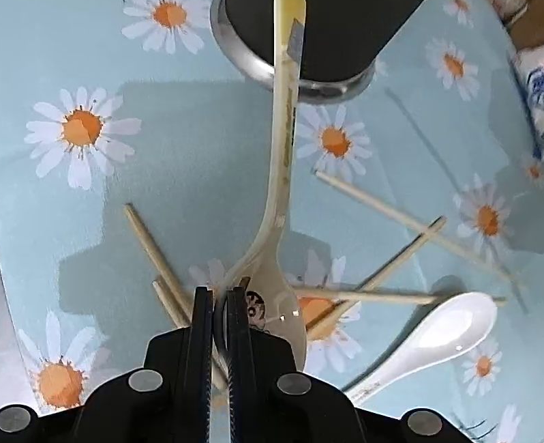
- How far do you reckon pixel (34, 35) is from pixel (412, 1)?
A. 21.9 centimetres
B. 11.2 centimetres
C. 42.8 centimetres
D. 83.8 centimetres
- A. 21.9 centimetres
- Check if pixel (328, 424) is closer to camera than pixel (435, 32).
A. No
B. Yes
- B. Yes
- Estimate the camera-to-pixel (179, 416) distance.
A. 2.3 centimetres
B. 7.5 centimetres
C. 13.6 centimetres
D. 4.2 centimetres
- B. 7.5 centimetres
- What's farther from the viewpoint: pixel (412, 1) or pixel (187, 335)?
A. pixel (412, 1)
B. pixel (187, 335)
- A. pixel (412, 1)
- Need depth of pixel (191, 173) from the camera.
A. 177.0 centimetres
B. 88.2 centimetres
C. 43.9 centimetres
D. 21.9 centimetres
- D. 21.9 centimetres
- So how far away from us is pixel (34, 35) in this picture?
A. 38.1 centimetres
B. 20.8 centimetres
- B. 20.8 centimetres
